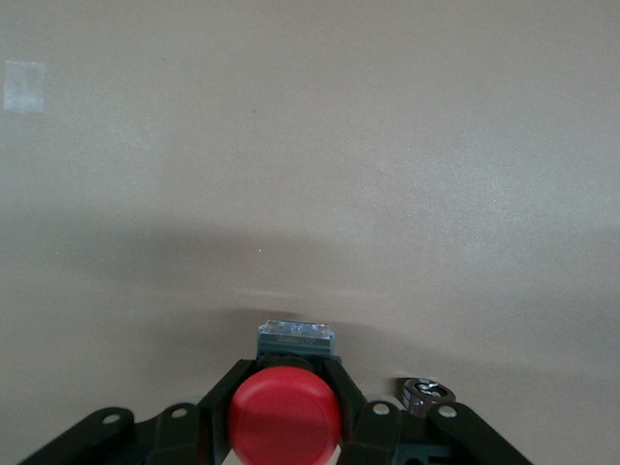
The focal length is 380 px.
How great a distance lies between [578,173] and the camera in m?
0.226

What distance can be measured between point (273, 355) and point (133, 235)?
129 millimetres

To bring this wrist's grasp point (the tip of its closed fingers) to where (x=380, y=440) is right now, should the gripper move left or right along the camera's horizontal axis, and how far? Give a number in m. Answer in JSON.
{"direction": "right", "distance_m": 0.029}

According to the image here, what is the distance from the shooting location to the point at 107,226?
0.228 m

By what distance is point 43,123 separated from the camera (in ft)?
0.736

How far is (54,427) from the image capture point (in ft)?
0.777

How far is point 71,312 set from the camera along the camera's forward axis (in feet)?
0.761

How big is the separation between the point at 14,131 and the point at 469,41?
0.278m

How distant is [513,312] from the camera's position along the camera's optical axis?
0.760 ft

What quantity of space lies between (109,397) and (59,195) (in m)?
0.130

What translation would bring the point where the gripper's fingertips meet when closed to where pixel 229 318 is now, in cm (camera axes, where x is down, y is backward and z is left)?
(-1.2, -6.8, 4.2)

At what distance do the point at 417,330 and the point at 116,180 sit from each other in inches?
8.10

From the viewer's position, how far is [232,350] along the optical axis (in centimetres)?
23.4

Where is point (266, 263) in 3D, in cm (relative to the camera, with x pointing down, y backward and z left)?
(1.6, -23.0, 2.8)

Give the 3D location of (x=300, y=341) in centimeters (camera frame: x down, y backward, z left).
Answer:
(4.5, -16.1, 0.5)

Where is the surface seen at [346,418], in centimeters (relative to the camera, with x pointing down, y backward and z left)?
(5.4, -11.2, -1.0)

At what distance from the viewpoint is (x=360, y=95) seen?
0.223 meters

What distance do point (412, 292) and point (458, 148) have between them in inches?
3.59

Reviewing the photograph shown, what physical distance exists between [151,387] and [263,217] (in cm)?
12.8

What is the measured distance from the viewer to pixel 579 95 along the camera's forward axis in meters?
0.223

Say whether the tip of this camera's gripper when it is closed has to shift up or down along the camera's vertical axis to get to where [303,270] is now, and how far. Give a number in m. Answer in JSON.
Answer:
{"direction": "up", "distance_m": 0.041}

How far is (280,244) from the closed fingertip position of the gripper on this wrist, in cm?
8.7
